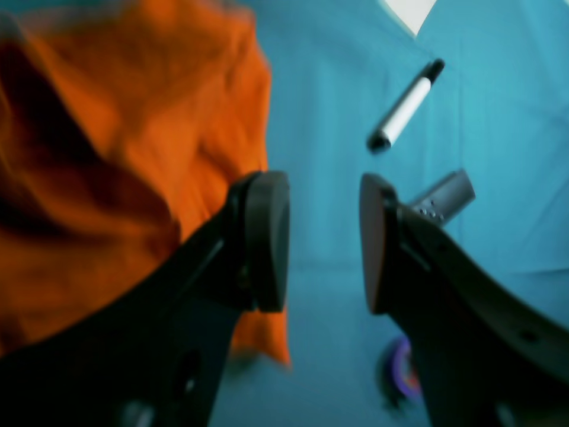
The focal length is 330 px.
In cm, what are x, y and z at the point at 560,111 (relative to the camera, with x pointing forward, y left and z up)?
(50.8, -47.8, 17.7)

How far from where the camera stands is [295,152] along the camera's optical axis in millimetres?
283

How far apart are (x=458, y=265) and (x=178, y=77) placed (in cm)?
18.4

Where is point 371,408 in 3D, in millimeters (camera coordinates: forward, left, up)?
(295, -82, -182)

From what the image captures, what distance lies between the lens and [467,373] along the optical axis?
0.058 metres

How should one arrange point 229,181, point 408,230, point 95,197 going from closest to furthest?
point 408,230 → point 95,197 → point 229,181

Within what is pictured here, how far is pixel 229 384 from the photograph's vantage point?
242 millimetres

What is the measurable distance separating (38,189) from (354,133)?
24.4 cm

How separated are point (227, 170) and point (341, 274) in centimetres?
13.6

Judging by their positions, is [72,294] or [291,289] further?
[291,289]

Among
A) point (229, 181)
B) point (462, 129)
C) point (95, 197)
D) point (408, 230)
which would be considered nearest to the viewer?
point (408, 230)

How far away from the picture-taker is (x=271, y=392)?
0.837ft

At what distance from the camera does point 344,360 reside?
0.941 ft

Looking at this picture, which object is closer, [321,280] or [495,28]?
[321,280]

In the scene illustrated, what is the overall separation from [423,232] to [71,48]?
21.1 centimetres

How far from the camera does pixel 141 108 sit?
0.187 meters

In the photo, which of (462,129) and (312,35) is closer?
(312,35)

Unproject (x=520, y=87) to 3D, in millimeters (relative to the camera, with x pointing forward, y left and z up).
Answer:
(454, -358, 192)

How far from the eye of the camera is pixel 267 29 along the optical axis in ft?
0.907

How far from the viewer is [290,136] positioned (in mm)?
281

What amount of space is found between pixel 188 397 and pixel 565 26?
2.683 ft

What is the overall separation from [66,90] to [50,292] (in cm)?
10.9

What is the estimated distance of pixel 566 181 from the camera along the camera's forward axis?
1.636ft
